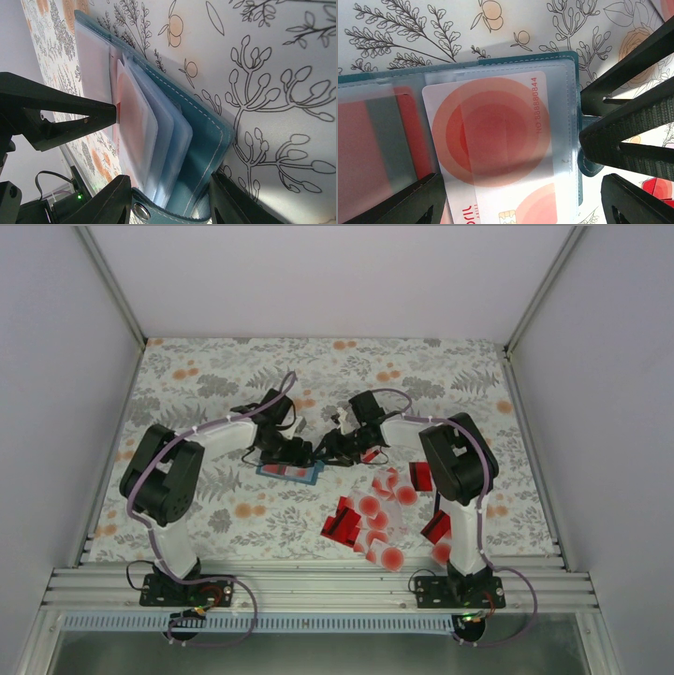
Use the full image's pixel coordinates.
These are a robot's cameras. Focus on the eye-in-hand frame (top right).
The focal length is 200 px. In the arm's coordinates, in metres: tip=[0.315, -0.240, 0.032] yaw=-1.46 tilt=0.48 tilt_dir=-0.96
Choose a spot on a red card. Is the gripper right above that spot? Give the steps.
Red card: at (349, 149)
Spot straight below the gripper: (518, 177)
Gap right in the picture ≈ -0.067 m
Gap up in the picture ≈ 0.025 m
Picture right, in the arm's axes = (cos(yaw), sin(yaw)) = (cos(-1.46), sin(-1.46)) = (0.111, -0.994)
Picture up, in the arm's axes = (-sin(yaw), cos(yaw)) = (0.994, 0.111)
Move = gap right × picture right + gap up × picture up = -0.067 × (0.111, -0.994) + 0.025 × (0.994, 0.111) = (0.017, 0.069) m
New position = tip + move = (0.315, -0.240) + (0.017, 0.069) = (0.332, -0.171) m
Distance to move = √(0.017² + 0.069²) = 0.071 m
Lined up (within 0.02 m)? 0.071 ≥ 0.02, so no
